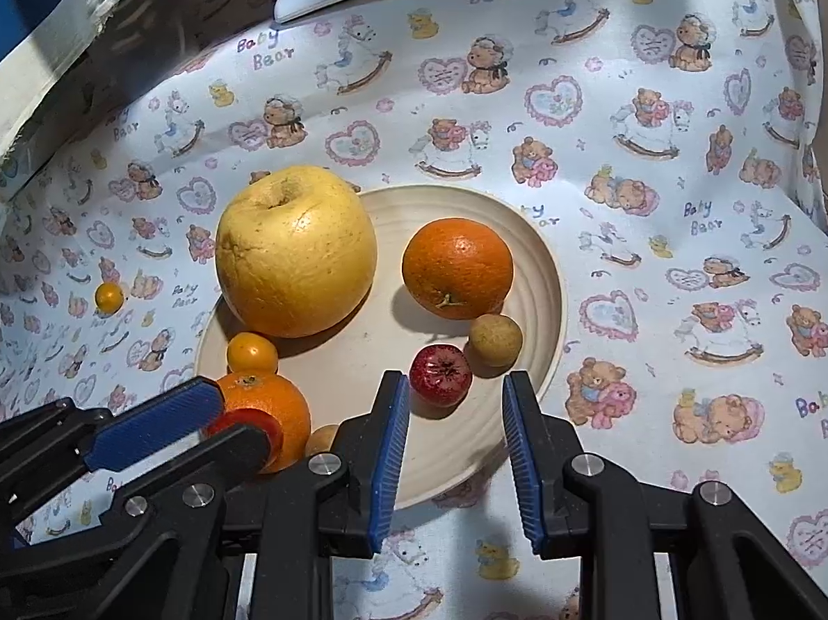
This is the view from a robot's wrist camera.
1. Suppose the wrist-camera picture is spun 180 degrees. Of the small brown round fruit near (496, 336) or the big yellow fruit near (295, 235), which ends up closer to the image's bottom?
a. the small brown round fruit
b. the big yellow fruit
b.
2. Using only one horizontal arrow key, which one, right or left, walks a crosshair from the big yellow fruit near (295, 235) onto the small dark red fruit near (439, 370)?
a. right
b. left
a.
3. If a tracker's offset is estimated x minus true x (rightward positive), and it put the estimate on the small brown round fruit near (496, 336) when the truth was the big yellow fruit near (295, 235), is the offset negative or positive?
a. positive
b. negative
a.
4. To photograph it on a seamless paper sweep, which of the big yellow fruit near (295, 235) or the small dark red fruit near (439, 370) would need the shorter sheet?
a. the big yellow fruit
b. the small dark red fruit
b.
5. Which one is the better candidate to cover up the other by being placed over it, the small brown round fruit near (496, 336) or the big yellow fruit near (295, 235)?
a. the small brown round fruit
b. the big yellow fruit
b.
